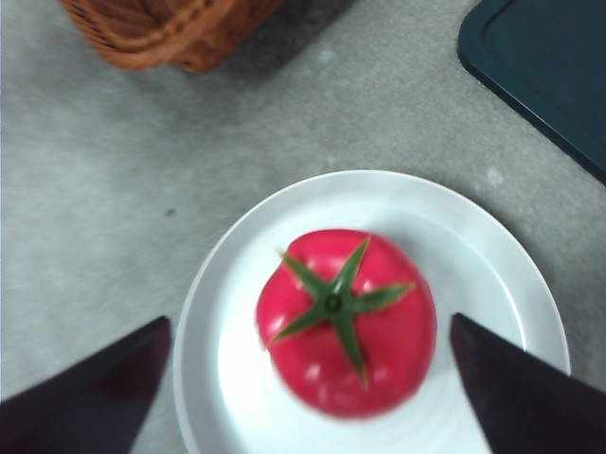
[request] Report the depth value at the tomato located at [346, 321]. In metres, please.
[reply] ~0.158m
[request] Report the depth value at the point at [214, 230]. In metres, please.
[reply] ~0.256m
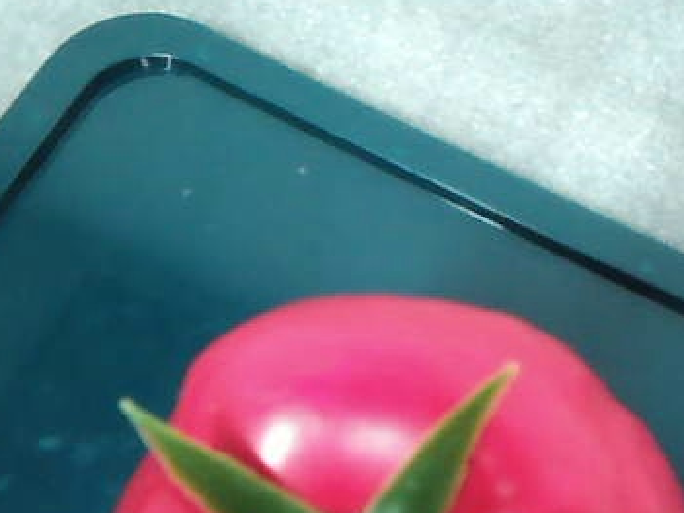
[request] Report the depth value at the tray located at [53, 340]. In metres, please.
[reply] ~0.185m
[request] Report the depth value at the point at [328, 244]. In metres, please.
[reply] ~0.188m
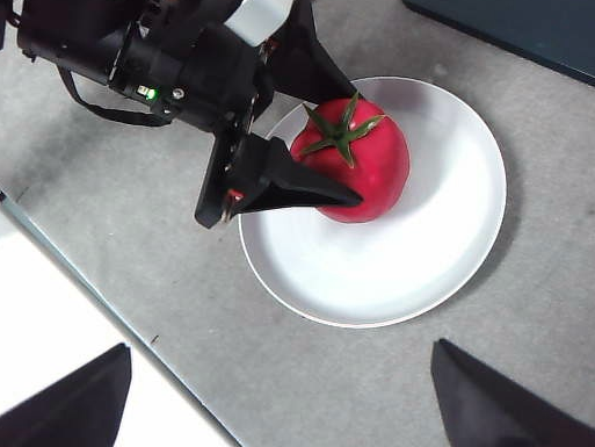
[request] Report the depth value at the plate located at [423, 268]. In metres, please.
[reply] ~0.347m
[request] Report the depth value at the tomato located at [355, 171]. In metres, please.
[reply] ~0.319m
